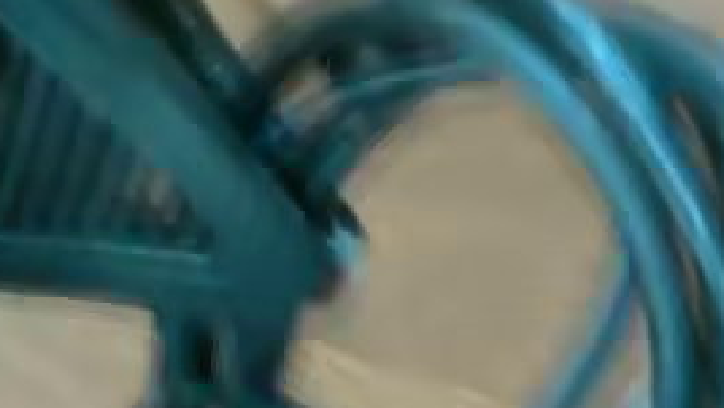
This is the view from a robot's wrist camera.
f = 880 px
Operator: How far off is the surface at (128, 55) from whoever took this picture?
Options: 3.6 cm | 6.4 cm | 20.1 cm | 11.3 cm
Robot: 11.3 cm
Operator: From the camera's point of view, is the surface at (463, 393) more than 80 cm away?
Options: Yes | No
Robot: No
Operator: Looking at this photo, what's the depth of the surface at (31, 260)?
Options: 24.8 cm | 100.1 cm | 49.9 cm | 12.4 cm
Robot: 12.4 cm
Operator: How do the surface at (106, 271) and the surface at (398, 144) compare, which is closer to the camera?
Options: the surface at (398, 144) | the surface at (106, 271)
Robot: the surface at (106, 271)
Operator: is the camera less than 90 cm away from the surface at (474, 401)
Options: No | Yes
Robot: Yes
Operator: Checking: how far is the surface at (476, 44) from my camera right now?
Options: 9.7 cm | 5.0 cm
Robot: 9.7 cm
Operator: Please compute the straight-line distance between the surface at (128, 55) and the surface at (31, 260).
Options: 3.4 cm | 5.5 cm
Robot: 3.4 cm
